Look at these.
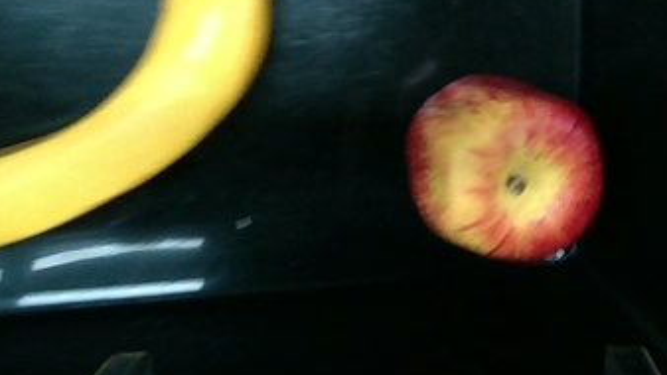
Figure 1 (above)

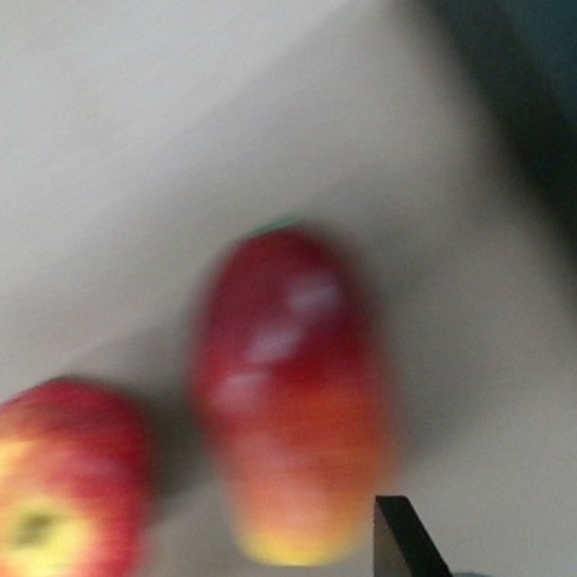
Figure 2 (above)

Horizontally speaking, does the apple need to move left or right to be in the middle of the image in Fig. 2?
Right.
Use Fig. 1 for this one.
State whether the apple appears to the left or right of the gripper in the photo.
Right.
